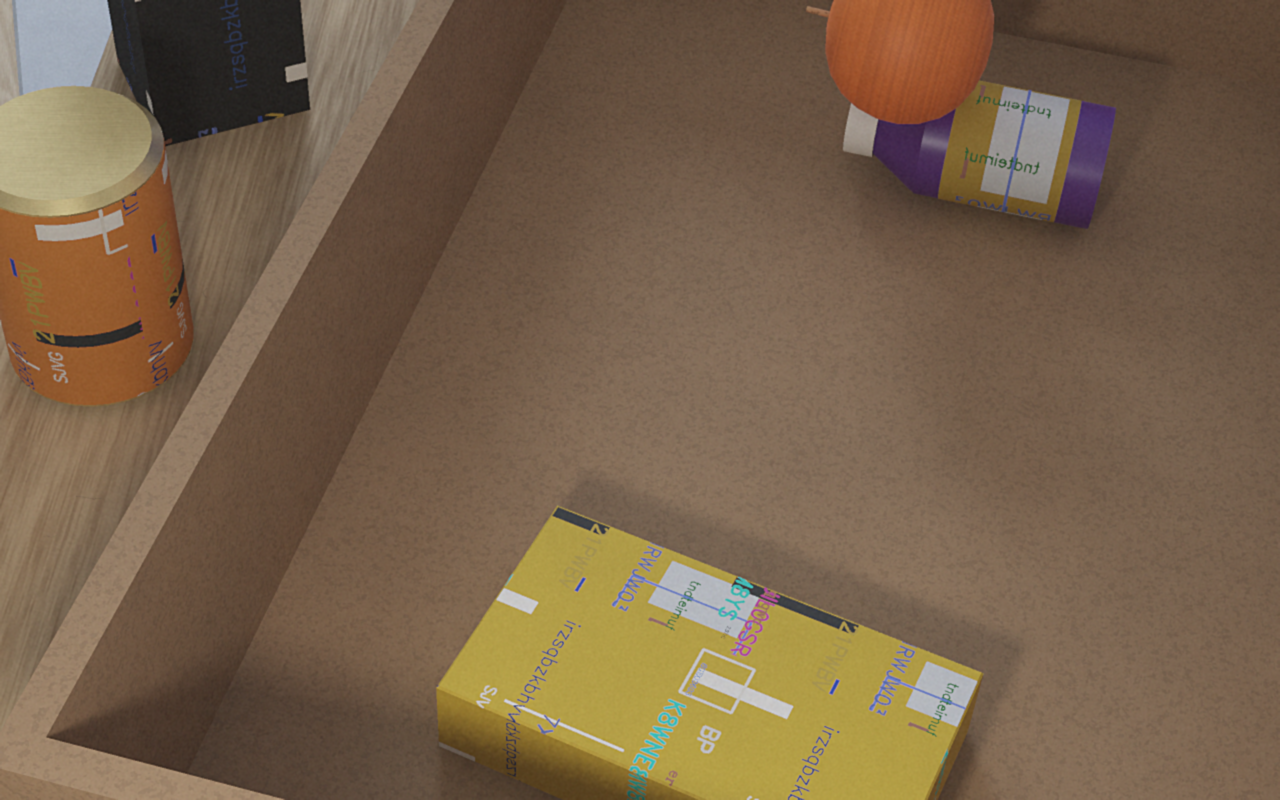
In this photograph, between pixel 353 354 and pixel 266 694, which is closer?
pixel 266 694

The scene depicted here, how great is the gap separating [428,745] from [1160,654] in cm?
27.1

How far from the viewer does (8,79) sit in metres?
2.43

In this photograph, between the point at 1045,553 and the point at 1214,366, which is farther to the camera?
the point at 1214,366

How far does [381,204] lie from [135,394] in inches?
5.17

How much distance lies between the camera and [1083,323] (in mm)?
907

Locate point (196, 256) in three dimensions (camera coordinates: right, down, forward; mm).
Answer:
(-191, -62, 916)

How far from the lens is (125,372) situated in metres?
0.84

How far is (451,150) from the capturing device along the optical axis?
35.29 inches

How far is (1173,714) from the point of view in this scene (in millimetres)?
770

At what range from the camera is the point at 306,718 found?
0.75 metres

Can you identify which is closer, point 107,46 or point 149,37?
point 149,37

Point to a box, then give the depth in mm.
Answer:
[691,684], 726 mm

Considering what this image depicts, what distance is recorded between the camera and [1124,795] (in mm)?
746

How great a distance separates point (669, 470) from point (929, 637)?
0.12 m

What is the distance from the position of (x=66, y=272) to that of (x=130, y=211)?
34 millimetres

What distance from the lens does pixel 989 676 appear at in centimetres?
77.8

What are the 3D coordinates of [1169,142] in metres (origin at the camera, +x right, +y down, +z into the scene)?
(0.246, -0.120, 0.991)
